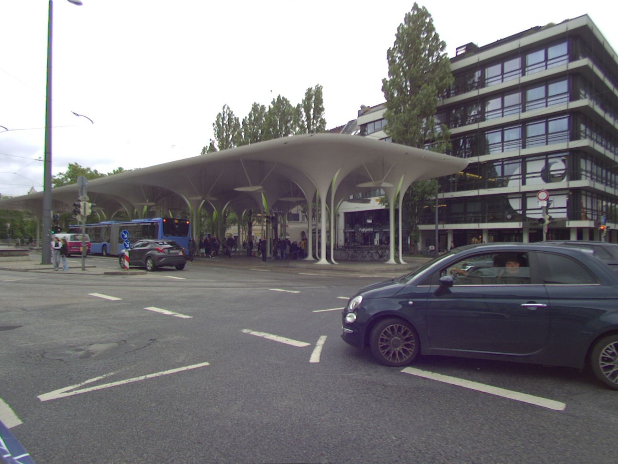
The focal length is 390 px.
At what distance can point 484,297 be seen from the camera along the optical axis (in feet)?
14.3

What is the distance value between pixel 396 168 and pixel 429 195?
59.5 feet

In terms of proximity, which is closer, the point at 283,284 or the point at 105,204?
the point at 283,284

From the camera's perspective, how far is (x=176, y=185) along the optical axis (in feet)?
106

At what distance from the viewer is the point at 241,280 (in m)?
16.1

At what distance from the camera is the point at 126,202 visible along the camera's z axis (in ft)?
133

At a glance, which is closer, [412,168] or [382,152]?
[382,152]

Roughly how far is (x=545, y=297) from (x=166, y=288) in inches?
458

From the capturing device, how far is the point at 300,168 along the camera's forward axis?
75.4ft

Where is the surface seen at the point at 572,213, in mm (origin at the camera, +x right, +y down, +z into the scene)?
(24561, -1658, 36934)

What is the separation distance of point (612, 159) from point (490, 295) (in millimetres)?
48086

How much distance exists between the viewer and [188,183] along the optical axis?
32192mm

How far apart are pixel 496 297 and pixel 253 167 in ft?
85.6

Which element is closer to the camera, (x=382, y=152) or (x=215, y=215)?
(x=382, y=152)

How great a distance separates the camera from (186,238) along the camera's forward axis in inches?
1124

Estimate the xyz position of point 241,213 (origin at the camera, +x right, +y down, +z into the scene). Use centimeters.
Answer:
(-1031, -277, 5834)

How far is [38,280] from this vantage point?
49.8 ft

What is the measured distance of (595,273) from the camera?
4.17m

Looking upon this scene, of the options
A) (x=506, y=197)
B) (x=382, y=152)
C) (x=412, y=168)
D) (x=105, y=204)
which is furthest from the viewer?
(x=105, y=204)

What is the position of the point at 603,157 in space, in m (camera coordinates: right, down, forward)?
(28.92, -7.15, 39.00)

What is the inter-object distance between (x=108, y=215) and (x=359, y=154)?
4613cm

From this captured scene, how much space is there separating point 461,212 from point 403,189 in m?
27.0

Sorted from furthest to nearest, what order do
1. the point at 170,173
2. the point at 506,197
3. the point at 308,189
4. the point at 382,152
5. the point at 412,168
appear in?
the point at 506,197
the point at 308,189
the point at 170,173
the point at 412,168
the point at 382,152
